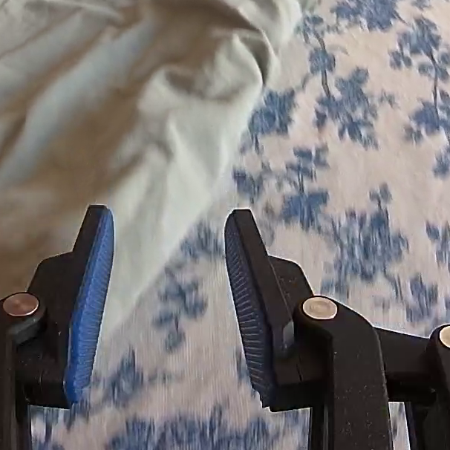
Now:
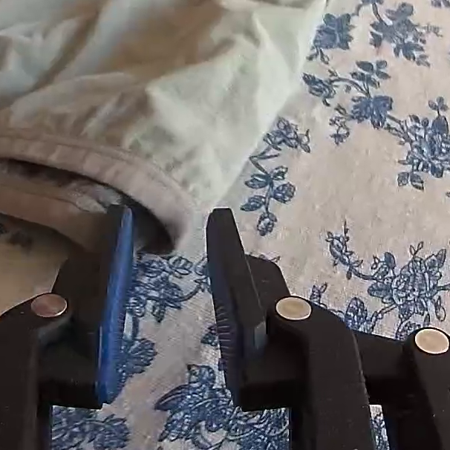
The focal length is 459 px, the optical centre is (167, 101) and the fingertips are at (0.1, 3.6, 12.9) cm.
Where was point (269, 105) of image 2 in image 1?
[178, 223]
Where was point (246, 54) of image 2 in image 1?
[155, 172]
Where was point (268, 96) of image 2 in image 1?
[178, 215]
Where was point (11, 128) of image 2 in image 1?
out of view
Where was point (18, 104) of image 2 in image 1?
out of view
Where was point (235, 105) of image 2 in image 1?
[139, 232]
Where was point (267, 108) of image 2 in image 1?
[176, 228]
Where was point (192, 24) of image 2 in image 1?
[115, 126]
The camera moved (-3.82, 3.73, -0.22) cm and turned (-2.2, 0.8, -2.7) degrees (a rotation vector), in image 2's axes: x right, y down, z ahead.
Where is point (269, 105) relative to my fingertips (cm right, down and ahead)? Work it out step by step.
Match in image 1: (178, 223)
Lens distortion: small
Without the rotation = (178, 223) rotated by (2.2, -0.8, 2.7) degrees = (166, 205)
Shift in x = 166 − 269 = -103 px
Pixels from centre = 166 − 167 = -1 px
Depth = (focal length × move right − pixels from centre × move ahead) / shift = (459 × (-3.82) − (-1) × (-0.22)) / (-103) = (-1753.38 − 0.22) / (-103) = -1753.6 / (-103) = 17.0 cm
Right of the camera = (x − centre x) × depth / focal length = (269 − 167) × 17.0 / 459 = 3.8 cm
Down from the camera = (y − centre y) × depth / focal length = (105 − 101) × 17.0 / 459 = 0.1 cm
From the fingertips = (right, down, depth) − fingertips = (3.8, 0.1, 17.0) − (0.1, 3.6, 12.9) = (3.7, -3.5, 4.1) cm
If I closed now, would that point be between the fingertips? no
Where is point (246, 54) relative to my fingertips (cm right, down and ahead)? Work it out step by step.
Match in image 1: (155, 172)
Lens distortion: small
Without the rotation = (155, 172) rotated by (2.2, -0.8, 2.7) degrees = (146, 153)
Shift in x = 146 − 246 = -100 px
Pixels from centre = 146 − 167 = -21 px
Depth = (focal length × move right − pixels from centre × move ahead) / shift = (459 × (-3.82) − (-21) × (-0.22)) / (-100) = (-1753.38 − 4.62) / (-100) = -1758 / (-100) = 17.6 cm
Right of the camera = (x − centre x) × depth / focal length = (246 − 167) × 17.6 / 459 = 3.0 cm
Down from the camera = (y − centre y) × depth / focal length = (54 − 101) × 17.6 / 459 = -1.8 cm
From the fingertips = (right, down, depth) − fingertips = (3.0, -1.8, 17.6) − (0.1, 3.6, 12.9) = (2.9, -5.4, 4.7) cm
If I closed now, would that point be between the fingertips? no
